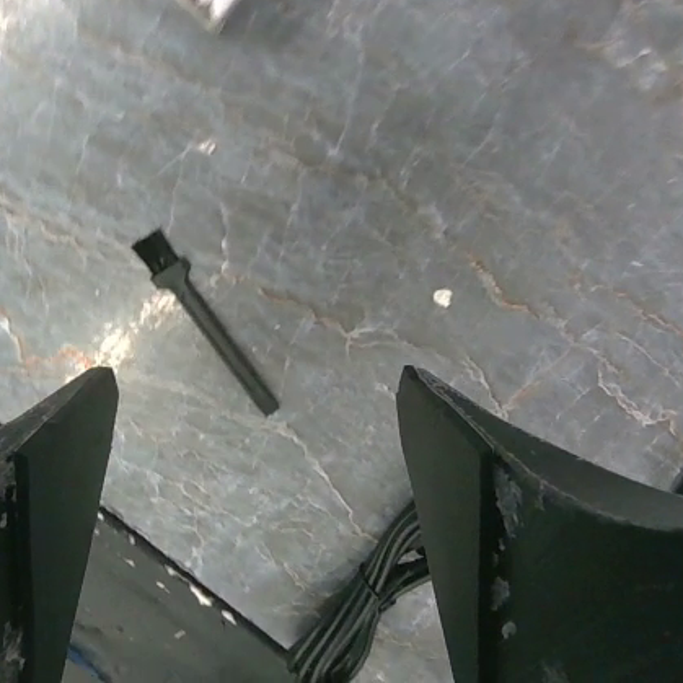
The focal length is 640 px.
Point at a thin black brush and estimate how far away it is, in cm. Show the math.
Pixel: (207, 321)
Endpoints: (142, 238), (278, 400)
Size in the image = sqrt((278 - 142)**2 + (400 - 238)**2) = 212 px
Physical size ~ 7.8 cm
Distance from the camera = focal length * physical size / size in the image = 640 * 7.8 / 212 = 23.5 cm
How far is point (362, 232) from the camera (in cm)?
21.8
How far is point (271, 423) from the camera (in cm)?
24.1
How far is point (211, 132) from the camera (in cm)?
20.3
